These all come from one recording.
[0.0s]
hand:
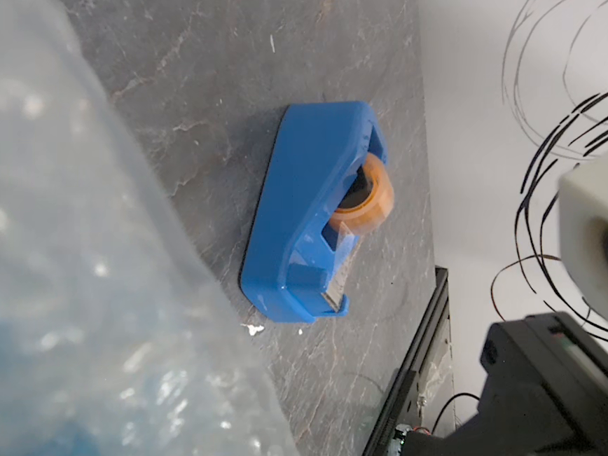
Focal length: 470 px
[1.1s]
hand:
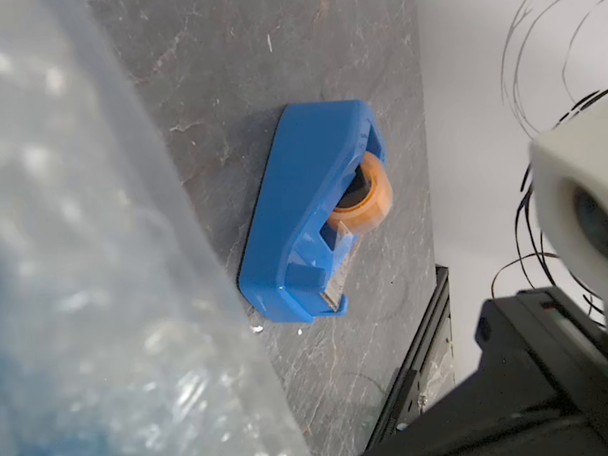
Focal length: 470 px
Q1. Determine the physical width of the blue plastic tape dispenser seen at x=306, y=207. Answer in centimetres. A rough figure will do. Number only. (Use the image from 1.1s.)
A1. 7

